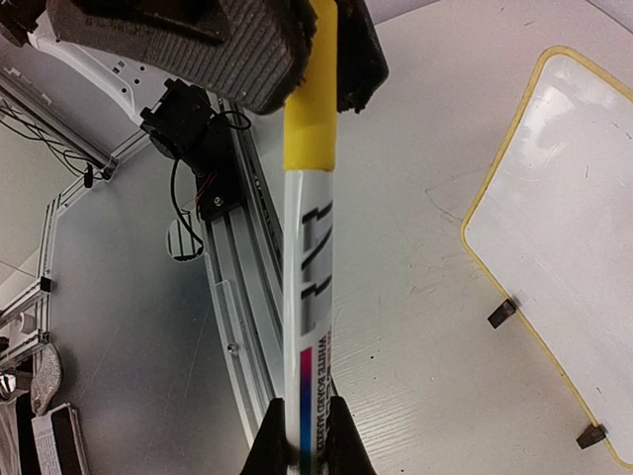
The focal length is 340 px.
**Question:** Determine the distance from the point at (526, 458) to the point at (190, 185). I need it in mm. No need to be exact.
**Answer:** 565 millimeters

**Question:** The point at (460, 252) is how far from the camera (mm)? No need to be exact.
**Answer:** 333 millimeters

**Question:** Depth of the point at (190, 185) from the viewer (mm)? No need to be exact.
**Answer:** 513 millimeters

**Question:** Length of the straight line joining the point at (429, 295) and the point at (460, 252) (mm)? No need to be exact.
**Answer:** 56 millimeters

**Question:** The point at (526, 458) is less than 500 millimeters from camera, true? True or false?
**Answer:** true

**Question:** which of the point at (429, 295) and the point at (61, 315) does the camera see from farther away
**Answer:** the point at (61, 315)

